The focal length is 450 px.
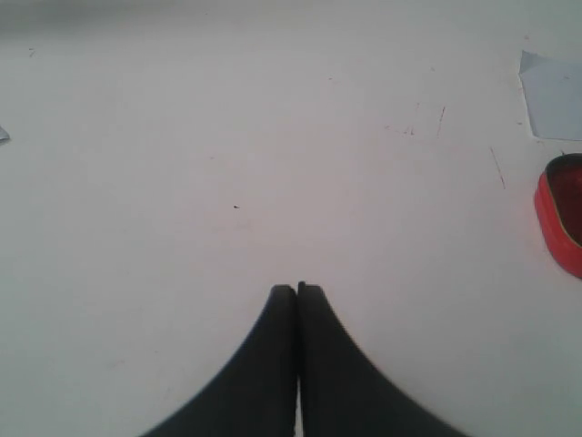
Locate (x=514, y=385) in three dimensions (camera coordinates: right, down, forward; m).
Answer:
(0.116, 0.096, 0.233)

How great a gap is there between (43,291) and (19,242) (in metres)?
0.050

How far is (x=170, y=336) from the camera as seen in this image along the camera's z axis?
253 millimetres

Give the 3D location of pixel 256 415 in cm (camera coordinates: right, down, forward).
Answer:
(-0.5, 3.0, 6.3)

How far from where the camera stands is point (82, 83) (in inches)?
17.06

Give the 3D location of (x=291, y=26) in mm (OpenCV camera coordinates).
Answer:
(2, -191, 501)

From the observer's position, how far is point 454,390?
0.758 feet

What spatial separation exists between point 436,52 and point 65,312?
0.410 meters

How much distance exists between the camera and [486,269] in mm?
282

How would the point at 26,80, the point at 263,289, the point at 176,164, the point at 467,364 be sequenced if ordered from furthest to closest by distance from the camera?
the point at 26,80, the point at 176,164, the point at 263,289, the point at 467,364

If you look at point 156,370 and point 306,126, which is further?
point 306,126

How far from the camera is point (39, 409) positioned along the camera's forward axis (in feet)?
0.763

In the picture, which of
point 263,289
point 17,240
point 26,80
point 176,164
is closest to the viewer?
point 263,289

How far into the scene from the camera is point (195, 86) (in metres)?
0.429

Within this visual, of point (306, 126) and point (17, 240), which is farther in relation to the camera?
point (306, 126)

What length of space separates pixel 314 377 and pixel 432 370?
0.188 metres

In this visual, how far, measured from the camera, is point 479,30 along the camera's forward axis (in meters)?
0.492

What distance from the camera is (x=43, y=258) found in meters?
0.294

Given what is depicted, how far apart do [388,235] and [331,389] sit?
0.239 meters

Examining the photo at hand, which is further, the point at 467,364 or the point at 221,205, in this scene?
the point at 221,205

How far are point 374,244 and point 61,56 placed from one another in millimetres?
378

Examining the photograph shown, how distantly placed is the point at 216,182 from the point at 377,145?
0.442 ft

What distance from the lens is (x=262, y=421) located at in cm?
6.1
